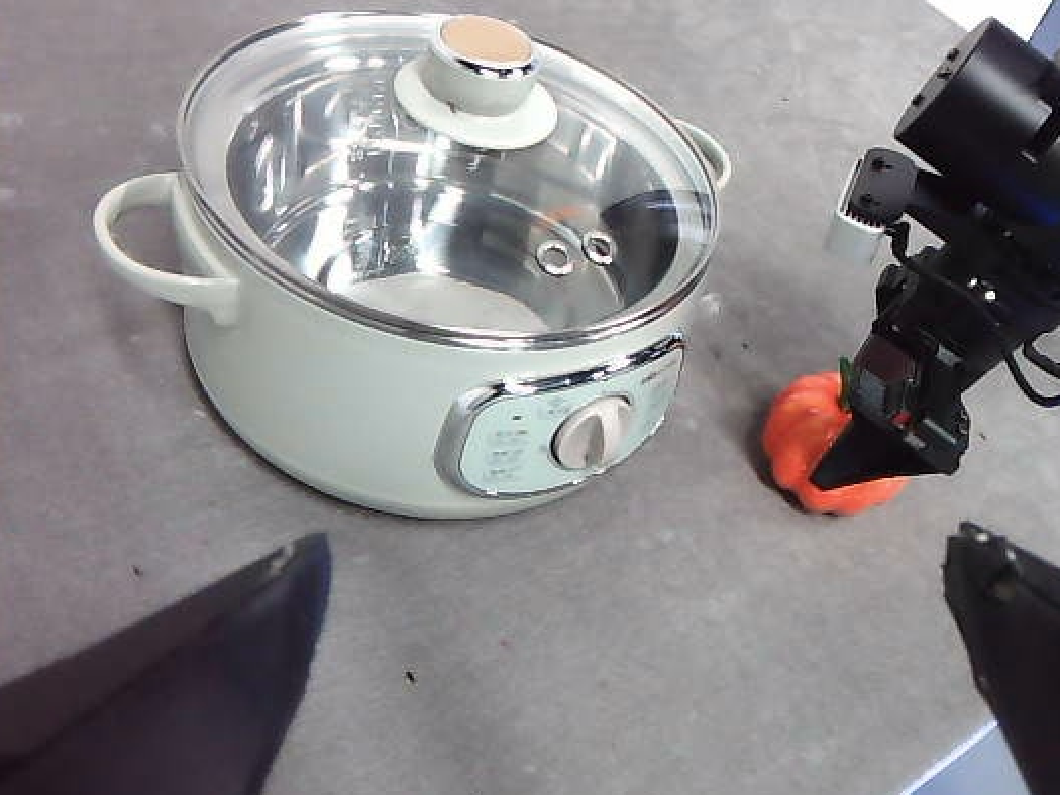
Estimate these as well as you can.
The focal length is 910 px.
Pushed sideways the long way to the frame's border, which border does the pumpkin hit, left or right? Left.
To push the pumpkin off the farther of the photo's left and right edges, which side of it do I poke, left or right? Right.
